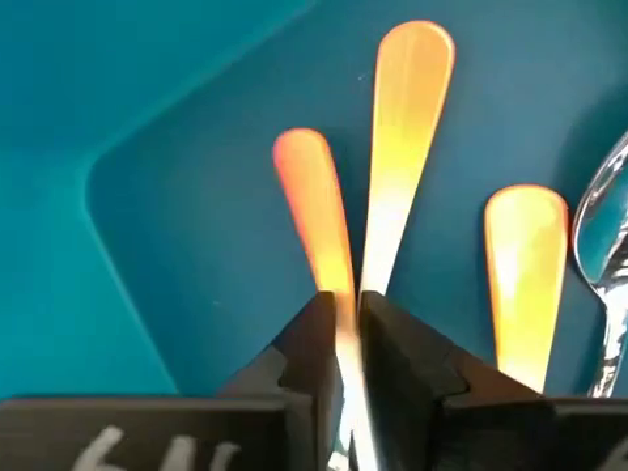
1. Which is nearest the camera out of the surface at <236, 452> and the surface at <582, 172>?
surface at <236, 452>
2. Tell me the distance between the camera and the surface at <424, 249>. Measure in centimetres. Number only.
11.0
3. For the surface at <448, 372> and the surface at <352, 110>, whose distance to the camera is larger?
surface at <352, 110>
